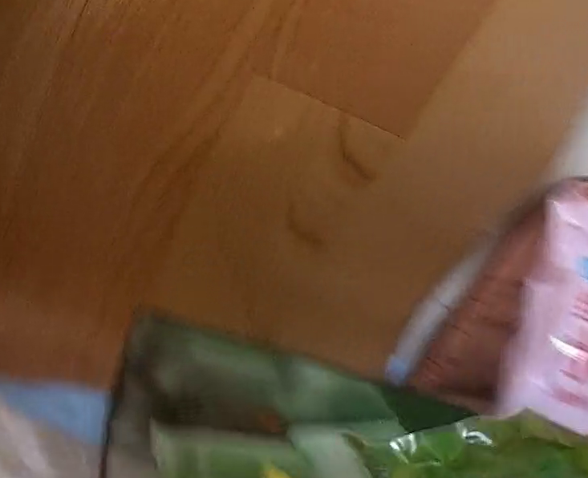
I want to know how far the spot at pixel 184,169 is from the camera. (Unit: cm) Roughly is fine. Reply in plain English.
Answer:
Roughly 31 cm.
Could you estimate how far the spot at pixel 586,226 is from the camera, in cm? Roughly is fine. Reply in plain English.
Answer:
34 cm, roughly.
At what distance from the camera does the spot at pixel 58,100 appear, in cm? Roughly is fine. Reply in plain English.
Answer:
Its depth is about 27 cm.
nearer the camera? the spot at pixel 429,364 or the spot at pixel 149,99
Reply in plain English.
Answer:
It looks like the spot at pixel 149,99 is nearer.
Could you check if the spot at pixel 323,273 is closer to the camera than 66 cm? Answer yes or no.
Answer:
Yes
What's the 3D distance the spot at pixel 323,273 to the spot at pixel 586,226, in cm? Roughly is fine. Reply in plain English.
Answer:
About 17 cm apart.
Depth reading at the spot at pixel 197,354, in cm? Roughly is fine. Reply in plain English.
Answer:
I'd say 26 cm.
